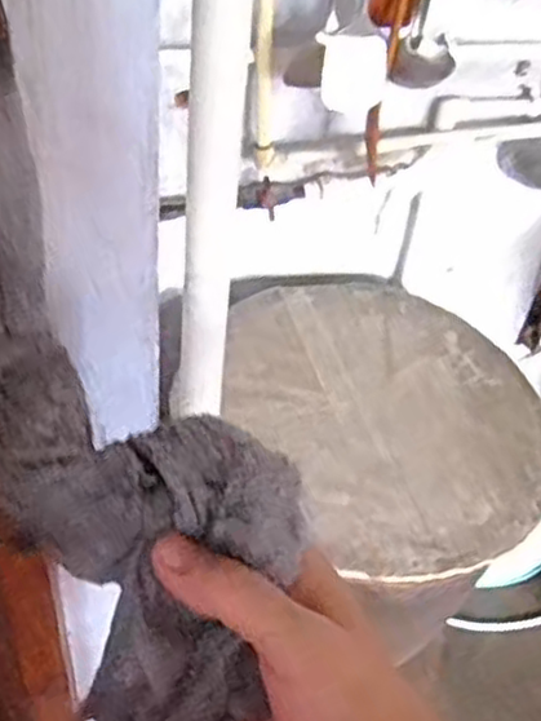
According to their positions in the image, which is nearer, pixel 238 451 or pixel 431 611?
pixel 238 451

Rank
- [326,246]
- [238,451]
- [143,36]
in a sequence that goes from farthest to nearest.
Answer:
1. [326,246]
2. [143,36]
3. [238,451]

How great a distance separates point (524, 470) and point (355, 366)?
27.0 centimetres

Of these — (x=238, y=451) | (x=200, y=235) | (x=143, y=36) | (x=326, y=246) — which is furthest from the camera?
(x=326, y=246)

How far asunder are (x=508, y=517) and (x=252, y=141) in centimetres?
61.0

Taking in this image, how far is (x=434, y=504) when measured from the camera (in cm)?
110.2

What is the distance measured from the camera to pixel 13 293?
262 mm

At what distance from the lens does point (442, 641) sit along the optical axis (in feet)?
5.06

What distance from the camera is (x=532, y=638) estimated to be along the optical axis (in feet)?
5.20

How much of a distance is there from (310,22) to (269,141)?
0.564 feet

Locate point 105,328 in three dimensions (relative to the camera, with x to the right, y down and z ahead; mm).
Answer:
(-88, -17, 448)

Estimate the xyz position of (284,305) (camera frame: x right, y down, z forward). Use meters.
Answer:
(0.021, -0.086, 1.344)

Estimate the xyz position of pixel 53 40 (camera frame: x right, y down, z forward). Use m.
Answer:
(-0.087, -0.128, 0.336)

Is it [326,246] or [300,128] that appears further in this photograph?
[326,246]

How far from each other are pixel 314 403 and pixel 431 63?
1.538ft

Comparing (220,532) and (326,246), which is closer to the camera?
(220,532)

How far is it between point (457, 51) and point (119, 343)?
0.90 m

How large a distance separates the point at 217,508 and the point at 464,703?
1359 millimetres

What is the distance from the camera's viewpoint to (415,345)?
4.245ft

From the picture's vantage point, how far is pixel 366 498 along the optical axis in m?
1.10

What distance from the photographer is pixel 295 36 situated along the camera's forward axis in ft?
3.64

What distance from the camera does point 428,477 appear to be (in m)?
1.13

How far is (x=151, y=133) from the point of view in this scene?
374 mm
